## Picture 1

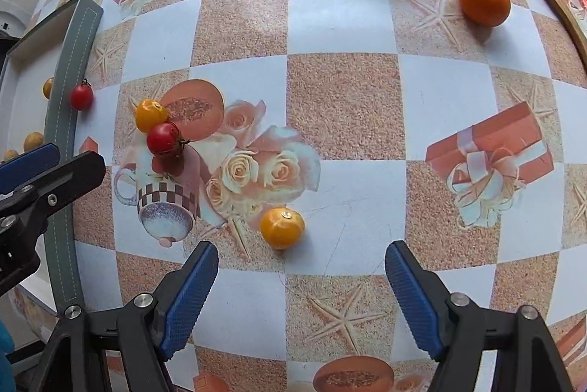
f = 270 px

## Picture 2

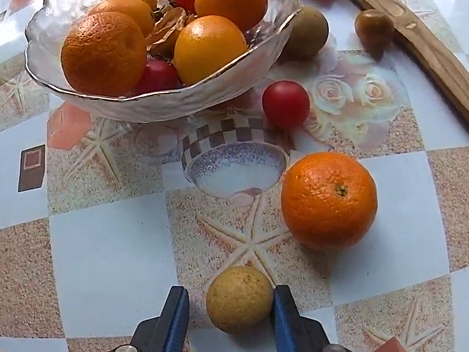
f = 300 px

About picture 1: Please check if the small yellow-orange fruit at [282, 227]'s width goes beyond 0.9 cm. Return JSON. {"result": true}
